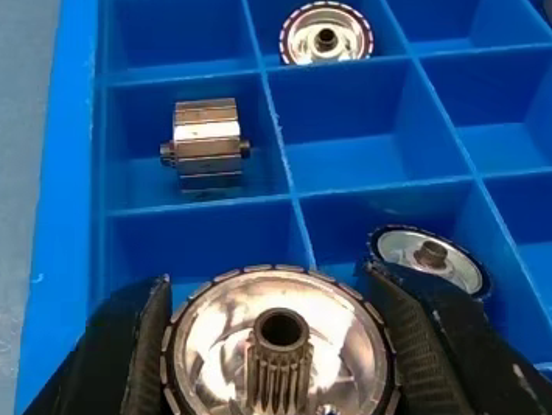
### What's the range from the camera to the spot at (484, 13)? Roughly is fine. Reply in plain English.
The spot at (484, 13) sits 0.27 metres from the camera.

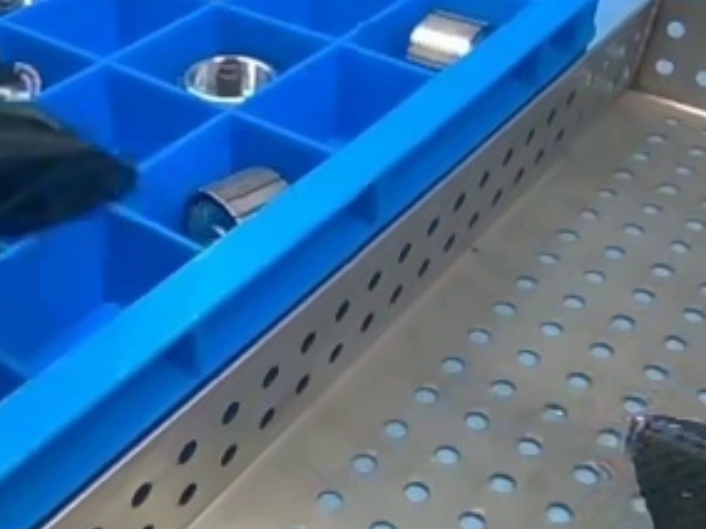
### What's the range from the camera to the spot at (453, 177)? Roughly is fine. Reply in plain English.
The spot at (453, 177) sits 0.29 metres from the camera.

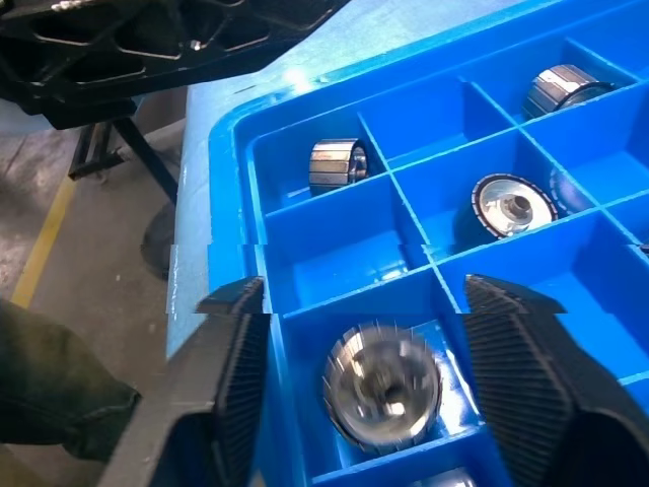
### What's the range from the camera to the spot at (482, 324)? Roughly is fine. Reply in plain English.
The spot at (482, 324) sits 0.09 metres from the camera.

